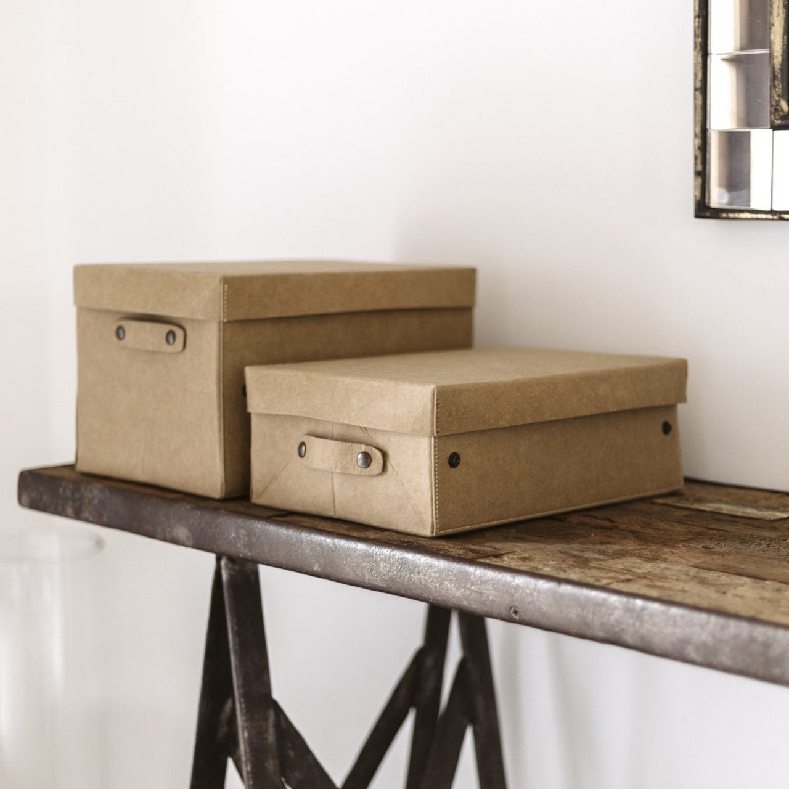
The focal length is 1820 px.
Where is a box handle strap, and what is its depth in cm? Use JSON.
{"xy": [341, 456], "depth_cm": 152.7}
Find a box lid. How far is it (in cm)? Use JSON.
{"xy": [467, 389], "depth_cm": 149.0}
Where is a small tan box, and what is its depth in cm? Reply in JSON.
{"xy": [464, 436], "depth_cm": 149.8}
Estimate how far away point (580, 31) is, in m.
1.81
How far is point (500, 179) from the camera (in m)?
1.90
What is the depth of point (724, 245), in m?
1.72
